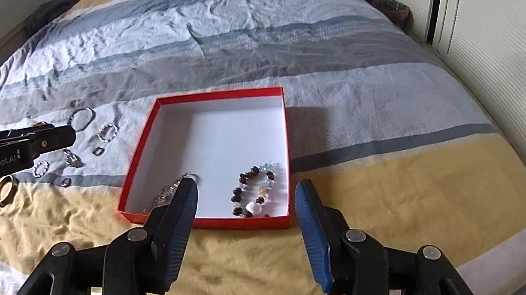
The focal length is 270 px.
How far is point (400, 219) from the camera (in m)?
0.25
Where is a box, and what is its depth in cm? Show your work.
Pixel: (215, 135)
Edge pixels: (132, 160), (288, 157)
Size in the image = √((288 - 132)² + (160 - 157)²) = 156 px
True size ≈ 21.3 cm
Distance = focal length × true size / size in the image = 270 × 21.3 / 156 = 36.9 cm
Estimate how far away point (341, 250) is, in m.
0.07
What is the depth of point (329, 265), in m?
0.07
